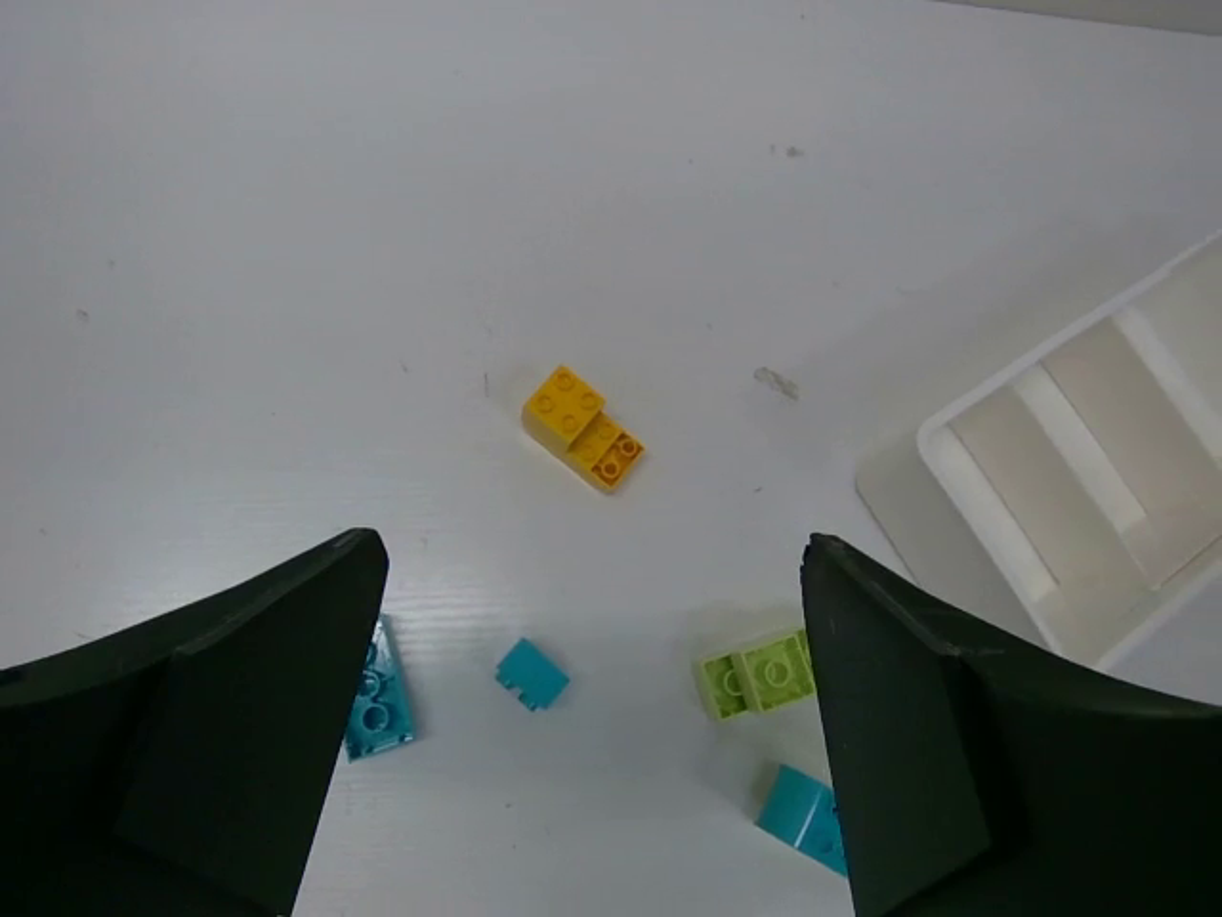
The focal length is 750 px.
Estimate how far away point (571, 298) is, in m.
0.446
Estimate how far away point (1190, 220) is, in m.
0.549
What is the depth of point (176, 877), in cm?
8.1
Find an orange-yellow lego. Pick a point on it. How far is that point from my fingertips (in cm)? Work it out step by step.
Where the fingertips would meet: pixel (580, 549), depth ≈ 14.9 cm
Orange-yellow lego: pixel (562, 415), depth ≈ 38.7 cm
Ahead = object depth − fingertip depth = 38.7 − 14.9 = 23.8 cm
Right of the fingertips ≈ -1.9 cm
Down from the fingertips ≈ -4.2 cm
Straight-line distance = √(ahead² + right² + down²) = √(23.8² + (-1.9)² + (-4.2)²) = 24.2 cm
